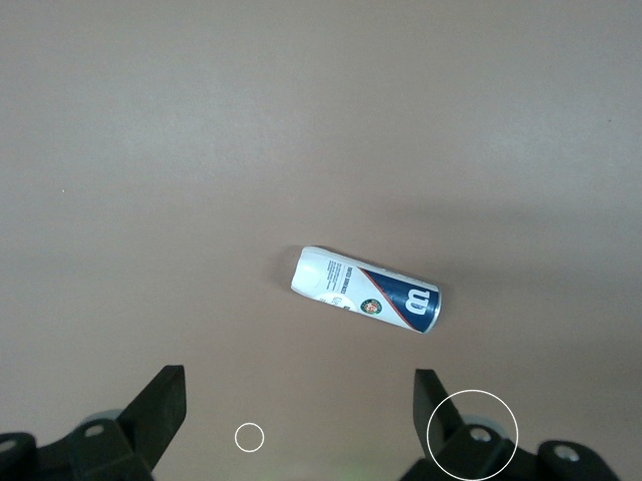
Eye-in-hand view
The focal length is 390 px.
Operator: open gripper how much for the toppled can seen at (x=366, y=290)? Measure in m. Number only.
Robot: 0.072
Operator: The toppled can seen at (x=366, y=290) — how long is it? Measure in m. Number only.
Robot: 0.214
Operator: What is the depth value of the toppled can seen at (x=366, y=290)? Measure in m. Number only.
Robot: 0.545
